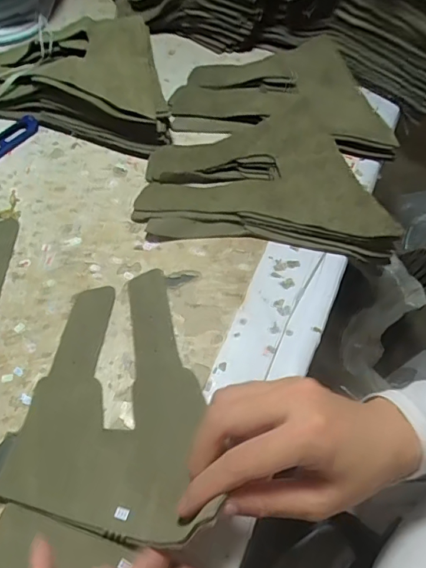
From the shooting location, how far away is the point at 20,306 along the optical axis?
0.343 m

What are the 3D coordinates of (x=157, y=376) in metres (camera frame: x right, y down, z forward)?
(-0.038, 0.063, 0.318)

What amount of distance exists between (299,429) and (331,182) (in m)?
0.247

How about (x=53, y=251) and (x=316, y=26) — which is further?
(x=316, y=26)

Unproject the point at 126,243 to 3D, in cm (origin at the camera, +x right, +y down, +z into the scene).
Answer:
(-7.1, -3.3, 38.3)

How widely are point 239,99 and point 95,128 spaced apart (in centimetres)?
15.1

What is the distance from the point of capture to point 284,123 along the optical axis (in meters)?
0.439

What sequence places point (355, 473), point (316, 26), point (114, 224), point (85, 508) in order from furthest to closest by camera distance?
point (316, 26) → point (114, 224) → point (85, 508) → point (355, 473)

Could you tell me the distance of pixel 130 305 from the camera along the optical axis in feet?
1.149

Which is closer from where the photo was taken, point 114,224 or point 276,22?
point 114,224

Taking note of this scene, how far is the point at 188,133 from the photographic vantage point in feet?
1.512

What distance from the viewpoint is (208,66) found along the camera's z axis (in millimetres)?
521

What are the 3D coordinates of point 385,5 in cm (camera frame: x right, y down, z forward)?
(15.7, -25.7, 45.1)

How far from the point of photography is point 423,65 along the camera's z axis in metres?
0.466

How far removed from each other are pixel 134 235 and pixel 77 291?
69 mm

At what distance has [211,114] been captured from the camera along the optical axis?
47.3 cm

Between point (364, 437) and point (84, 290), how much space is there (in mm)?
220

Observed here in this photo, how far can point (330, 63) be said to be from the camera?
50.5cm

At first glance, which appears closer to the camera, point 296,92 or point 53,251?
point 53,251

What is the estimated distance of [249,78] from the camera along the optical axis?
1.654ft

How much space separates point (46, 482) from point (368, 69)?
1.573ft

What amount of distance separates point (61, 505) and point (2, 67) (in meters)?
0.418

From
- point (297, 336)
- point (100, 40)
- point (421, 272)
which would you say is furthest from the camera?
point (421, 272)
